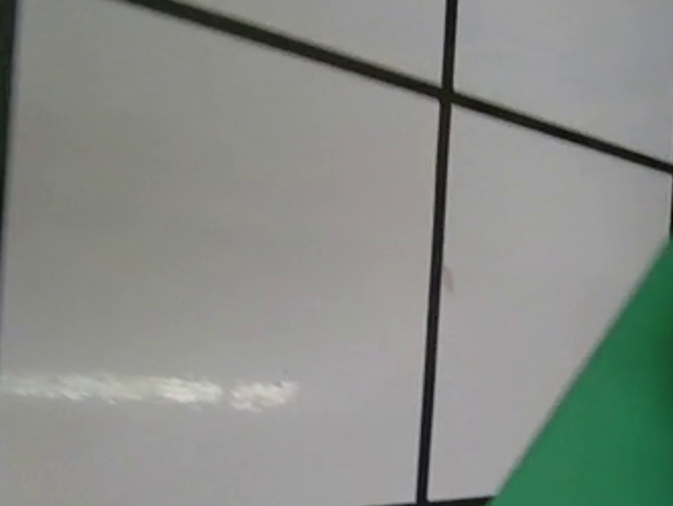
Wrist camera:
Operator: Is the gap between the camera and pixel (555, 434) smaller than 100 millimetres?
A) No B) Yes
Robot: A)
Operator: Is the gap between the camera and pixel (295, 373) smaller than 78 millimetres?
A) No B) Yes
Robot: A)
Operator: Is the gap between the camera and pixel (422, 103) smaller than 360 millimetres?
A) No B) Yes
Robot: B)
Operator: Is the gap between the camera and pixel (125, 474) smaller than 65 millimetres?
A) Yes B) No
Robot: B)
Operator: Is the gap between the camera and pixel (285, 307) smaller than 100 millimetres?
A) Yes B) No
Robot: B)
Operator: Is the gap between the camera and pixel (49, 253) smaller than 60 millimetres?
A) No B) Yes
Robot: A)
